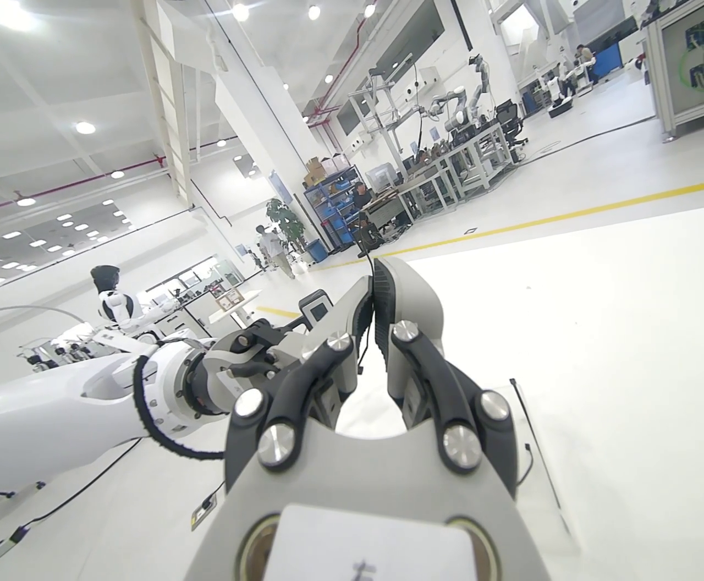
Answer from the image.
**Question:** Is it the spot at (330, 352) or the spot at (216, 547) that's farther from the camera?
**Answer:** the spot at (330, 352)

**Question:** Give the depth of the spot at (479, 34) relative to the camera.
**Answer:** about 4.82 metres

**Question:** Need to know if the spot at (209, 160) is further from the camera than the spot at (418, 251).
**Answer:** yes

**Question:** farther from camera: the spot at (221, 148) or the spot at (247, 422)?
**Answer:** the spot at (221, 148)

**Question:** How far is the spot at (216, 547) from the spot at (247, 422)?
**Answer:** about 0.02 metres

